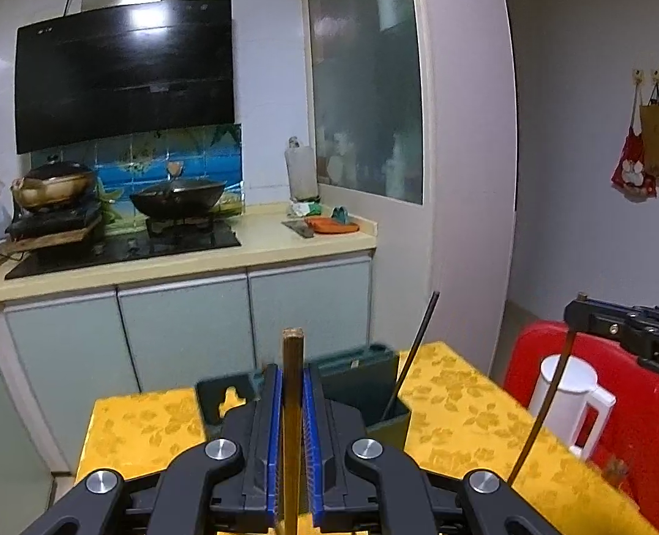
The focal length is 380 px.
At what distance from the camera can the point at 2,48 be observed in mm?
887

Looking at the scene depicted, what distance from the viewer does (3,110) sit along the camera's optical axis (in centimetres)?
97.7

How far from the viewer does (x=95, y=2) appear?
0.936 meters

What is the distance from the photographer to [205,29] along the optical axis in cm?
112.6

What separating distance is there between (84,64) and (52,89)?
14.6 centimetres

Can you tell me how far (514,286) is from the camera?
7.356 ft

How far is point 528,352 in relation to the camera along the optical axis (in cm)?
81.3

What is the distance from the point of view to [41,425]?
870 millimetres

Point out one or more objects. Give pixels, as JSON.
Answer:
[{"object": "brown wooden chopstick", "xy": [292, 466]}]

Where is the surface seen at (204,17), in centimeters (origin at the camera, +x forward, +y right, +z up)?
(110.9, -42.5, 92.9)

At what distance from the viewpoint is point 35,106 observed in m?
0.948

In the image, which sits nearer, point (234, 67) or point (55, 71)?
point (55, 71)

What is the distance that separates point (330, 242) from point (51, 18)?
56.37 inches

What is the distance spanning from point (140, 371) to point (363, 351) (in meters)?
0.835

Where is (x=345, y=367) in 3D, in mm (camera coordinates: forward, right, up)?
(370, 17, -100)

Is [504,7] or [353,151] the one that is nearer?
[504,7]

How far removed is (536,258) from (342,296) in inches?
60.64

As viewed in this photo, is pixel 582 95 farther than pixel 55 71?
Yes
